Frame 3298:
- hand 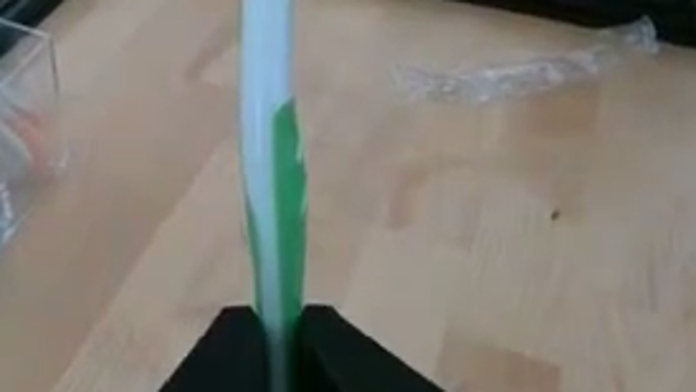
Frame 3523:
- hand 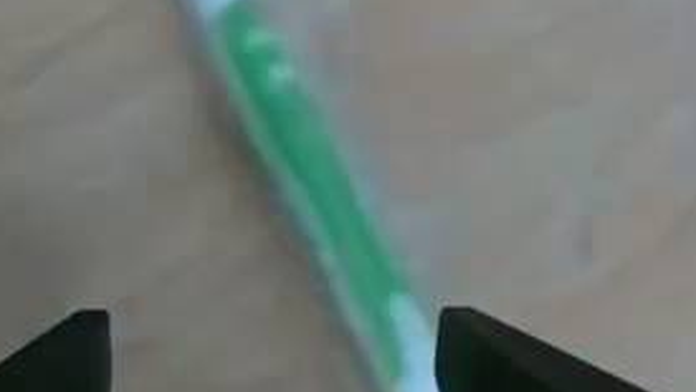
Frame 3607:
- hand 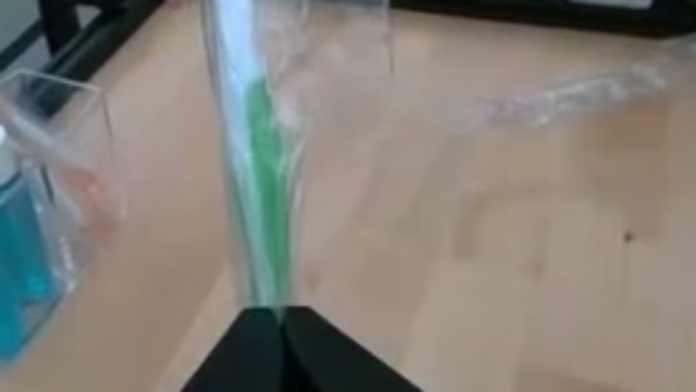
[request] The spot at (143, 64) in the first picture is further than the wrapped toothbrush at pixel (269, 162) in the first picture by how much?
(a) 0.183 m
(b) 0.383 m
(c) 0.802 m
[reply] b
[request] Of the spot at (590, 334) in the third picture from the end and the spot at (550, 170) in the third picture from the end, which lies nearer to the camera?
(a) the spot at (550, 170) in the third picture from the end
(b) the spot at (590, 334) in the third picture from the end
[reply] b
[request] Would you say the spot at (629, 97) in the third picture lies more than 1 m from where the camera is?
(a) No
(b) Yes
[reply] a
